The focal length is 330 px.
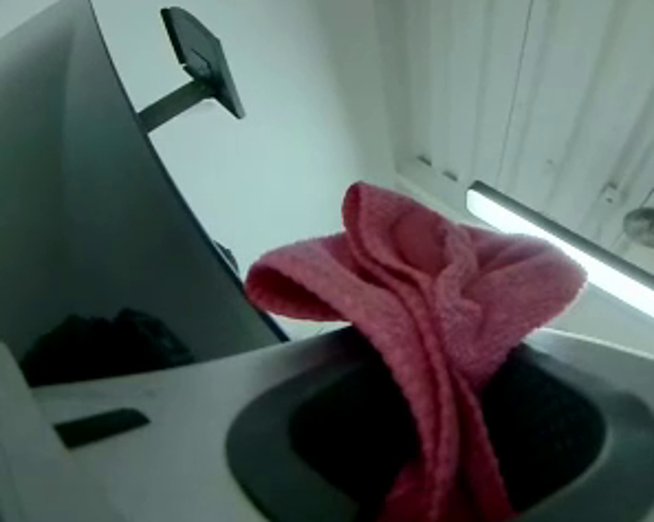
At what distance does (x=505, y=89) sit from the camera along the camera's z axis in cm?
117.2

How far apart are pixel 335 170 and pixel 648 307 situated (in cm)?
165.9

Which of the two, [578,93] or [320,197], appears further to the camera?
[320,197]

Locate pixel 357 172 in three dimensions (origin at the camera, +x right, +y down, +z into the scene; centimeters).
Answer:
(17.3, -52.9, 201.4)

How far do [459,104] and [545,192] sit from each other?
661 millimetres

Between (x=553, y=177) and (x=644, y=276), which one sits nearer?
(x=644, y=276)

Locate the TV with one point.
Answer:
(40, 203)

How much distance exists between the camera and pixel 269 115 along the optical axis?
1.391 metres

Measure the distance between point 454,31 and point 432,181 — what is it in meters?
1.076

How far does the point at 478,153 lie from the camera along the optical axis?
5.309 feet

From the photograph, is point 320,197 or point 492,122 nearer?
point 492,122

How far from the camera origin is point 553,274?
3.05 inches

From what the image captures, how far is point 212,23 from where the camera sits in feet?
3.233

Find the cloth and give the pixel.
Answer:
[430,296]

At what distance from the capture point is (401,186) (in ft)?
7.605

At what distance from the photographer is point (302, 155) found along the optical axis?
5.430 ft

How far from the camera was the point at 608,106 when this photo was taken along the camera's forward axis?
2.711 ft

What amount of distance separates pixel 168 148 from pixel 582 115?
5.339ft

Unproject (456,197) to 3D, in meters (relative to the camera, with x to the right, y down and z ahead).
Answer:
(0.817, -0.387, 2.004)
